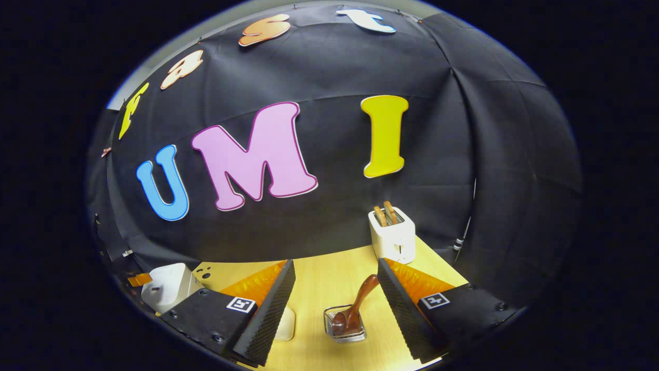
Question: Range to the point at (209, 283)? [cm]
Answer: Looks like 46.3cm.

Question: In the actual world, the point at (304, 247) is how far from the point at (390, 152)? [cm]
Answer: Straight line: 49.8cm.

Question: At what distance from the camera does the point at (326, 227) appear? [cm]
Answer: Around 57.3cm.

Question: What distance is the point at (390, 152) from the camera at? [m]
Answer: Roughly 0.515m.

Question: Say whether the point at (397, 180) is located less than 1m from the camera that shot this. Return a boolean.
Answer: true

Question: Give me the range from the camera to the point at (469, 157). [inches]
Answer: Close to 18.7in.

